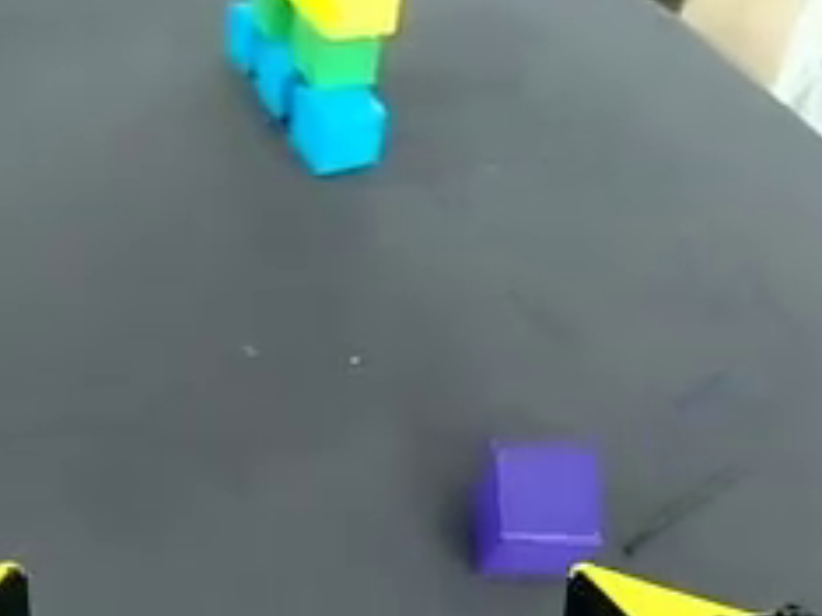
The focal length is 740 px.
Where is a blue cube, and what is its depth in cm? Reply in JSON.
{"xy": [337, 117], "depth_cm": 30.5}
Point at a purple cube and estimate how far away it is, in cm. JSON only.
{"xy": [536, 516], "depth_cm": 18.9}
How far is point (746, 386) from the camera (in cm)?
25.9
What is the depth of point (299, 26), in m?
0.306
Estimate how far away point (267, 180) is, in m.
0.316
